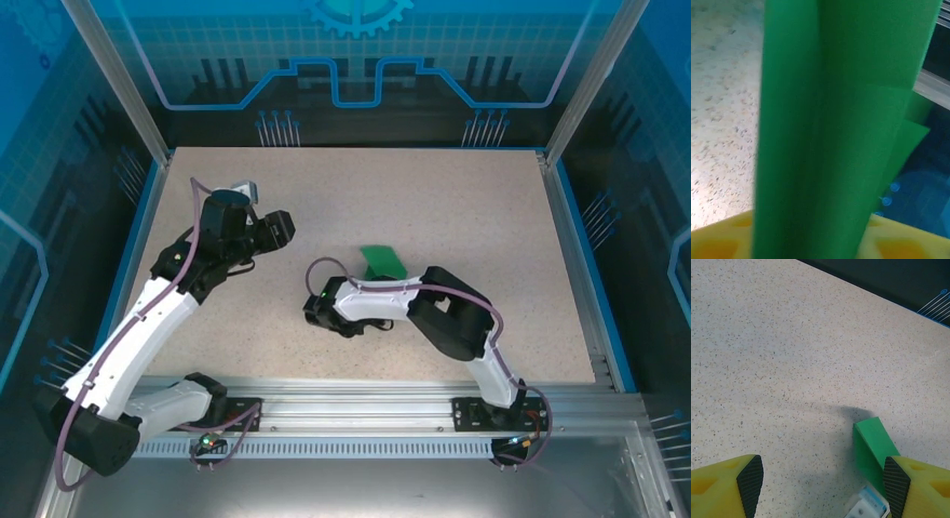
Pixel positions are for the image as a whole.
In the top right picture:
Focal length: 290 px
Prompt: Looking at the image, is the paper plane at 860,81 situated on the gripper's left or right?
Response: right

